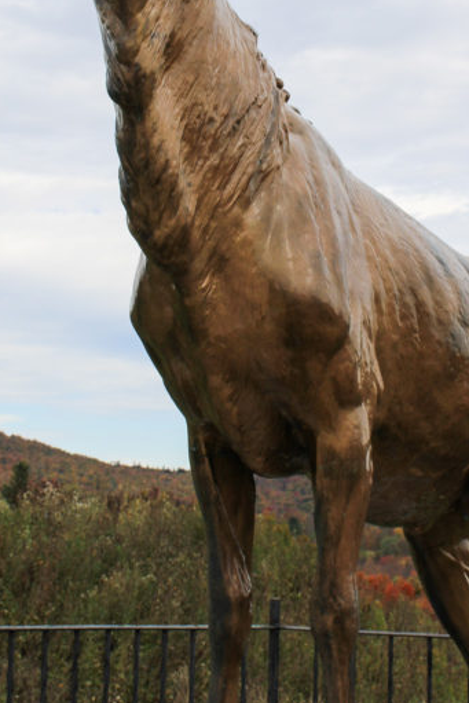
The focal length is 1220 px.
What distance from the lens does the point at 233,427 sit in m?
3.73

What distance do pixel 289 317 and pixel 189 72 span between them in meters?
0.77

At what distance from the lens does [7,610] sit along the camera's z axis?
13.8 meters

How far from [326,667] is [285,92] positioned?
179 centimetres

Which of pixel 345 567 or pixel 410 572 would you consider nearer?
pixel 345 567

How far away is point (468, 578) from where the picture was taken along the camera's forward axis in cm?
514

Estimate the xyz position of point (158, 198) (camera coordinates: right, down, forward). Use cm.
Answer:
(-21, -43, 344)

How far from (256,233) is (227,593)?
1204mm

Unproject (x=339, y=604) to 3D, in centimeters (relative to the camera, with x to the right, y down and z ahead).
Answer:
(30, 73, 365)

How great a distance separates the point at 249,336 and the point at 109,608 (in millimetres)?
10197

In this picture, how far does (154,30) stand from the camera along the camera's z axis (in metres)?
3.33

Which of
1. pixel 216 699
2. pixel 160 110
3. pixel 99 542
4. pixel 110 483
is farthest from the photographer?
pixel 110 483

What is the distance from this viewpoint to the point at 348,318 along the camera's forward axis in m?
3.62

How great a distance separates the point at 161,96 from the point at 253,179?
0.40 metres

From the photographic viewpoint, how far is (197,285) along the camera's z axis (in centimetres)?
352

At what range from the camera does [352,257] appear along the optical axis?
3.83 meters

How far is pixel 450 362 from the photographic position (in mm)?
4389

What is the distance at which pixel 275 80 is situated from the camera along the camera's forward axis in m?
3.94

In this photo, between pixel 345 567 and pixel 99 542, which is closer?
pixel 345 567

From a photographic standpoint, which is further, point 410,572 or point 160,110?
point 410,572

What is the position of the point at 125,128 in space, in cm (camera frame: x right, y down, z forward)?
(-31, -63, 340)

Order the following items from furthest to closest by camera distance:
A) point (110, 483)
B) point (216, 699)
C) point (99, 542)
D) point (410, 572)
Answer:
point (410, 572)
point (110, 483)
point (99, 542)
point (216, 699)

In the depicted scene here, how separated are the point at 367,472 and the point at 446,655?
1035 centimetres
